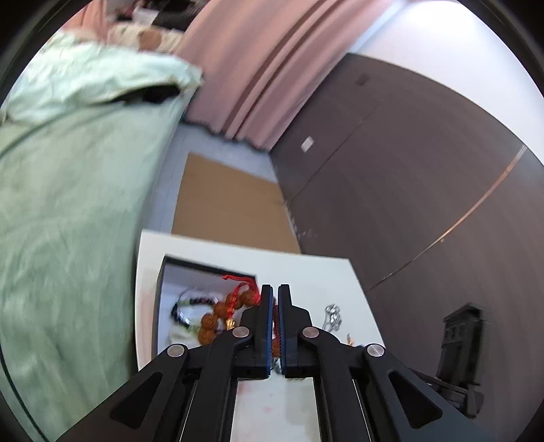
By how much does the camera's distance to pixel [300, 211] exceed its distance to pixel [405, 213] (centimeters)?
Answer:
about 53.7 centimeters
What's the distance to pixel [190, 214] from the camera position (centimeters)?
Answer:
about 88.2 centimeters
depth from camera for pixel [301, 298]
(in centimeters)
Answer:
about 33.3 centimeters
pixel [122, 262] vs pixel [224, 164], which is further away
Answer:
pixel [224, 164]
